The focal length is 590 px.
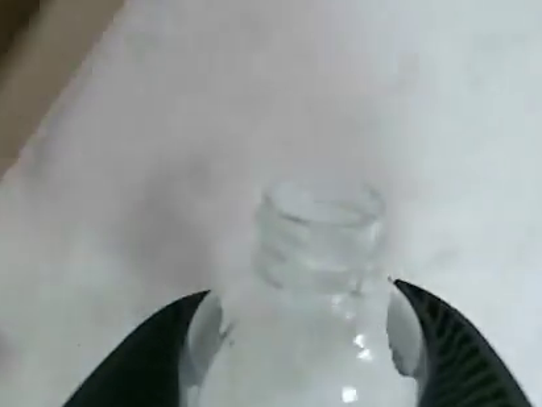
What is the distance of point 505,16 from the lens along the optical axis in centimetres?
12.2

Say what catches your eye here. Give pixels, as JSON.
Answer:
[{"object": "clear bottle", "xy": [317, 362]}]

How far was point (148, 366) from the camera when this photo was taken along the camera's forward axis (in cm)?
10.7

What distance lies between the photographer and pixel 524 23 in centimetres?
12.3

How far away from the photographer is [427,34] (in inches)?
4.93
